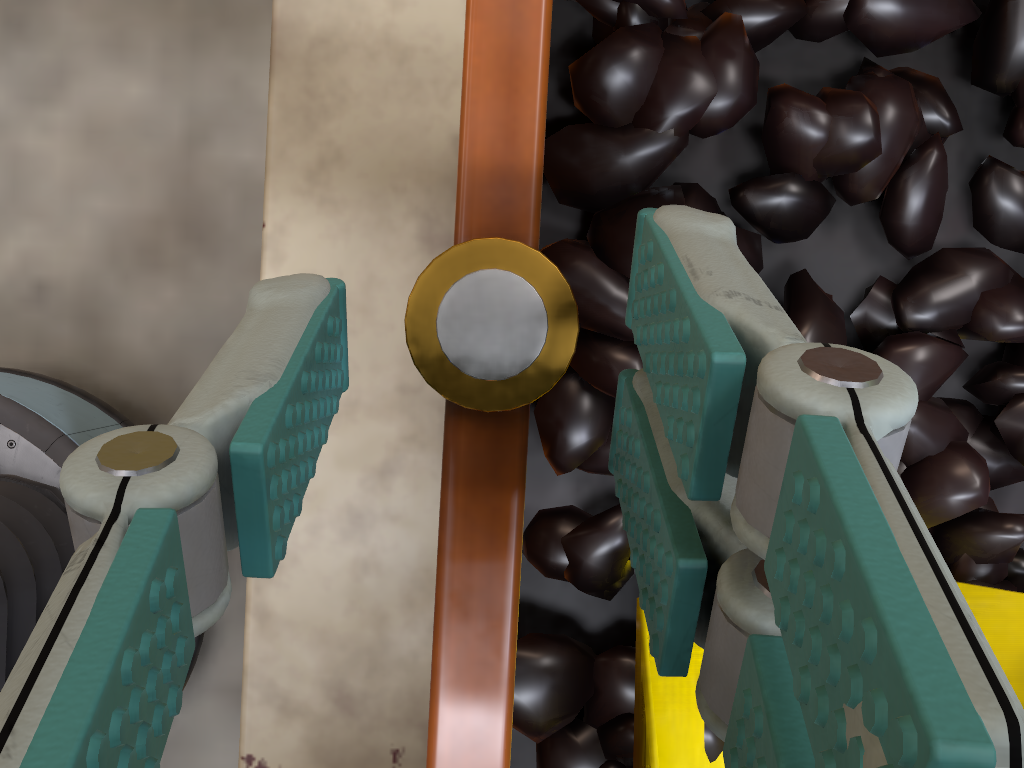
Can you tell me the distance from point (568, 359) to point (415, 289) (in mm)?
27

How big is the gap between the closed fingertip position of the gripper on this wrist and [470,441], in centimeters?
2.6

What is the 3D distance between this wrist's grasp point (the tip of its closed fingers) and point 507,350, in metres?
0.023

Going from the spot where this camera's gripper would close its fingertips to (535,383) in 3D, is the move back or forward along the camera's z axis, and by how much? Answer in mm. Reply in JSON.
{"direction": "forward", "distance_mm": 22}

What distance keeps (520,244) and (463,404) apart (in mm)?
27

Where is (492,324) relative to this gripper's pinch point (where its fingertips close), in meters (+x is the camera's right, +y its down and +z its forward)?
(0.001, -0.011, 0.021)

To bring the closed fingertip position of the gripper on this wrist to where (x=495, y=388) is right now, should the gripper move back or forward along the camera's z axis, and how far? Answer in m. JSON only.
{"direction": "forward", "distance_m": 0.022}

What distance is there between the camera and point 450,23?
437 millimetres

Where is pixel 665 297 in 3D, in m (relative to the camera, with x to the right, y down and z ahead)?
(0.019, -0.011, 0.116)

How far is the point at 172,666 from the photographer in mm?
86

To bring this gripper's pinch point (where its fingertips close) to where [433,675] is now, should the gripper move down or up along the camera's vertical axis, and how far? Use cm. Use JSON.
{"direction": "down", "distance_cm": 4.7}

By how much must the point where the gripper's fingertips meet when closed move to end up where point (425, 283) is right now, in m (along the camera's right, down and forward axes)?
(-0.010, -0.017, 0.021)

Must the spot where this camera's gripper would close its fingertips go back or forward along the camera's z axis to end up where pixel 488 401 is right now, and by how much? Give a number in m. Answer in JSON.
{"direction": "forward", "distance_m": 0.022}

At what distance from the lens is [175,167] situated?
114.3cm

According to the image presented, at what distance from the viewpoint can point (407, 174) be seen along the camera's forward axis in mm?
439

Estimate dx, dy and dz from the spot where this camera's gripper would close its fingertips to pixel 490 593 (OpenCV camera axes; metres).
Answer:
(0.000, 0.033, 0.026)

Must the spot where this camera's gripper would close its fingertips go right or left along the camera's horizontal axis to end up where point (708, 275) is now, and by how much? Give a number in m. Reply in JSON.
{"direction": "right", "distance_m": 0.027}

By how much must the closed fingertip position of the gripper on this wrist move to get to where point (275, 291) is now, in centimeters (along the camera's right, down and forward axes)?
(-2.9, -1.4, 0.2)

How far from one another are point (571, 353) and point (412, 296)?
0.027 meters

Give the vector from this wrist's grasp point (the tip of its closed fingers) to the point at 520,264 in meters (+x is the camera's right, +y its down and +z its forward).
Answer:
(0.005, -0.020, 0.021)
